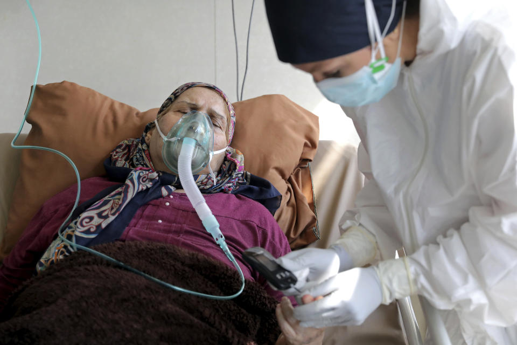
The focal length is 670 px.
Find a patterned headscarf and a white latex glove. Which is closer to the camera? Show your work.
Patterned headscarf: pixel (203, 181), depth ≈ 148.0 cm
White latex glove: pixel (342, 299), depth ≈ 109.8 cm
Comparison: 109.8 < 148.0
Closer: white latex glove
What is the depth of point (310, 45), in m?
1.02
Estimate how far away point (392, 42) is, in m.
1.06
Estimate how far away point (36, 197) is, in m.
1.57
